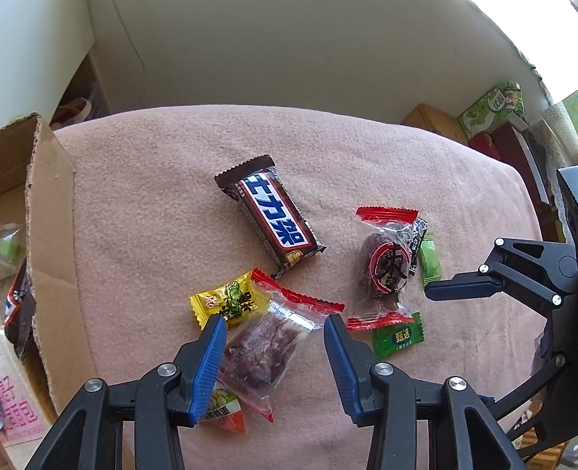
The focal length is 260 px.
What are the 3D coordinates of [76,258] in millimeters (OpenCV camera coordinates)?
(-138, 12, 125)

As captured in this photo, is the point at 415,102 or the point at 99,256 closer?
the point at 99,256

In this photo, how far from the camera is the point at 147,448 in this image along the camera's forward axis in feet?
0.123

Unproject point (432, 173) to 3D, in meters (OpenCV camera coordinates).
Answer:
(0.149, -0.066, 0.233)

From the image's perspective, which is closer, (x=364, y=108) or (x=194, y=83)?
(x=194, y=83)

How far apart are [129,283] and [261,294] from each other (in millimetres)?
82

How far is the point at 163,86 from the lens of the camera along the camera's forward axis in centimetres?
51.4

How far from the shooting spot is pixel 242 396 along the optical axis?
0.110 m

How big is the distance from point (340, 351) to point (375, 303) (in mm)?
86

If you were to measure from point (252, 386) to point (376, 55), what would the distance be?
28.58 inches

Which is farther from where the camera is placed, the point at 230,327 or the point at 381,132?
the point at 381,132

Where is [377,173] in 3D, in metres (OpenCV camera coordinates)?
(0.076, -0.054, 0.209)

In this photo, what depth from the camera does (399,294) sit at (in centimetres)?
16.5

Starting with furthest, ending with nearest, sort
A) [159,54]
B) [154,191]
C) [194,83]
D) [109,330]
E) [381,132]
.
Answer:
[194,83] > [159,54] > [381,132] > [154,191] > [109,330]

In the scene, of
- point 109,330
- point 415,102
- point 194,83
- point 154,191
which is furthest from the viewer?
point 415,102

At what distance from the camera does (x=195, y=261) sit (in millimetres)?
147

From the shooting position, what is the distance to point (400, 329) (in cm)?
16.6

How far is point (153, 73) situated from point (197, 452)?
689 millimetres

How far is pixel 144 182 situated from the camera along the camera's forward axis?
15.2 centimetres

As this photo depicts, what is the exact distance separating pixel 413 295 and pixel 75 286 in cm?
24.2

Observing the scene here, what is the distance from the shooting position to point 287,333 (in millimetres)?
117

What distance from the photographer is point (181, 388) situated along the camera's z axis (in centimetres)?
6.4

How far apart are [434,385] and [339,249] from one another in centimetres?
11.9
